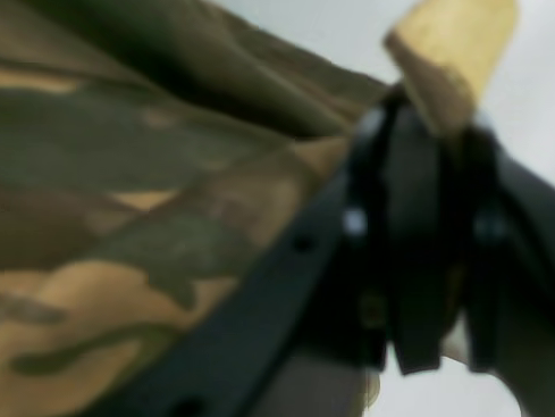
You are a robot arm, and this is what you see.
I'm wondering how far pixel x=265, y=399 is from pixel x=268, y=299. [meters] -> 0.015m
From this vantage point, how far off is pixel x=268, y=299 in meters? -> 0.078m
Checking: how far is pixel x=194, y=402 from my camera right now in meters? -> 0.065m
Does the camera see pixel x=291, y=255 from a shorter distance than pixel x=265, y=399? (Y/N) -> N
